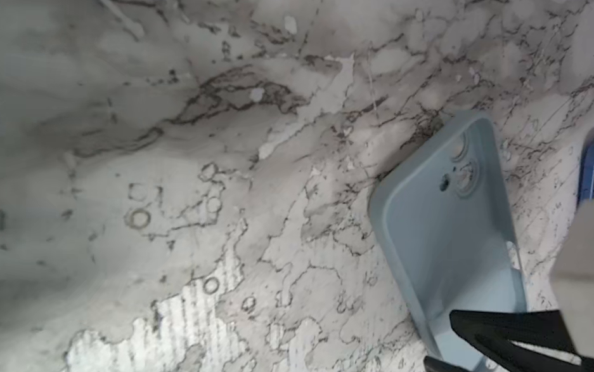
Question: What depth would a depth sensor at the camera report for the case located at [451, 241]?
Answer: The case located at [451, 241] sits about 203 mm away.

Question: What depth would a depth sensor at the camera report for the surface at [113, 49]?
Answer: The surface at [113, 49] sits about 115 mm away.

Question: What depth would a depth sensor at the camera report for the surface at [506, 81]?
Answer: The surface at [506, 81] sits about 203 mm away.

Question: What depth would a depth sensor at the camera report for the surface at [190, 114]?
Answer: The surface at [190, 114] sits about 128 mm away.

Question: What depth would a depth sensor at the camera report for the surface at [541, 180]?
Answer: The surface at [541, 180] sits about 241 mm away.

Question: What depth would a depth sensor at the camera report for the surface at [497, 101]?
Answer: The surface at [497, 101] sits about 202 mm away.

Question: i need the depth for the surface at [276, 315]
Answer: 158 mm or so.

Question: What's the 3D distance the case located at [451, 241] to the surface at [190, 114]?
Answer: Straight line: 138 mm.

